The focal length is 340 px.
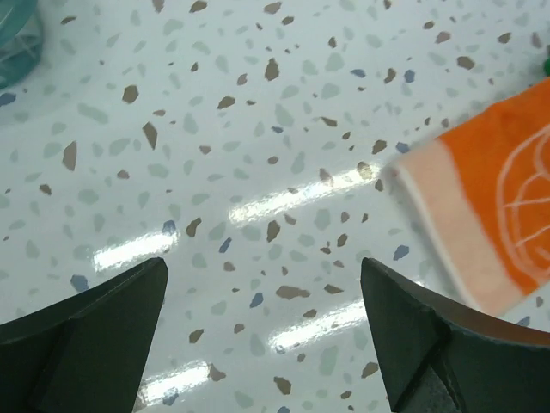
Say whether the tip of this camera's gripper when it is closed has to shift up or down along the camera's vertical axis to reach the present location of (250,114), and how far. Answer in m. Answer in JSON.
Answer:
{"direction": "up", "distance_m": 0.118}

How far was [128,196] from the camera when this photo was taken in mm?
306

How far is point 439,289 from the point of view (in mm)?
330

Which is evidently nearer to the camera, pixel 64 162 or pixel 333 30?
pixel 64 162

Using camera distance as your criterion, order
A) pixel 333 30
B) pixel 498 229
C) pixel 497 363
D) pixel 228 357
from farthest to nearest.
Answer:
pixel 333 30 > pixel 498 229 > pixel 228 357 > pixel 497 363

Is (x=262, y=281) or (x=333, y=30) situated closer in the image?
(x=262, y=281)

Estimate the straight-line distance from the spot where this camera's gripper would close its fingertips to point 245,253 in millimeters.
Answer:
166

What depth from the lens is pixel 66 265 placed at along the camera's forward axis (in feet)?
0.957

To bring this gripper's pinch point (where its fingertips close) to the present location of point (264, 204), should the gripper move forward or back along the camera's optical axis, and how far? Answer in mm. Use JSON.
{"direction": "forward", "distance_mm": 172}

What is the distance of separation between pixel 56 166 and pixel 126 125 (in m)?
0.073

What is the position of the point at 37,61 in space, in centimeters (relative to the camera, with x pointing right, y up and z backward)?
(-22.9, 13.9, -31.1)

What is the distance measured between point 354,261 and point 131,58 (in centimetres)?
29.4

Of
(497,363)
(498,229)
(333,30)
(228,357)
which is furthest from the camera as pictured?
(333,30)

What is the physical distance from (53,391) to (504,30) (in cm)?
50.0

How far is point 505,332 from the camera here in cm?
7.0

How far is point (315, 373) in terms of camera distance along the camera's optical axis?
30.5 centimetres

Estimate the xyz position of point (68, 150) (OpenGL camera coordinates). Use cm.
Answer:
(-19.5, 5.4, -30.5)

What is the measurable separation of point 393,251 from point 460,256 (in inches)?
2.52

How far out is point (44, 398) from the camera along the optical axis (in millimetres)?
70

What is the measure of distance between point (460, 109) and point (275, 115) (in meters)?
0.203

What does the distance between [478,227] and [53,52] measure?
1.446ft

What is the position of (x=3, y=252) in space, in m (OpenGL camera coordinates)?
(-0.240, -0.037, -0.287)

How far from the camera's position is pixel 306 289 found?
314mm

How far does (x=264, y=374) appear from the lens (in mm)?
299

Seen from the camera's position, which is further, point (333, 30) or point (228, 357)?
point (333, 30)

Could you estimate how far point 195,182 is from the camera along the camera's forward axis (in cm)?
31.5

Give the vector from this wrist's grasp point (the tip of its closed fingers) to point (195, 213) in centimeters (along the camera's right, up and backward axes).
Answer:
(-7.1, 2.0, -16.3)
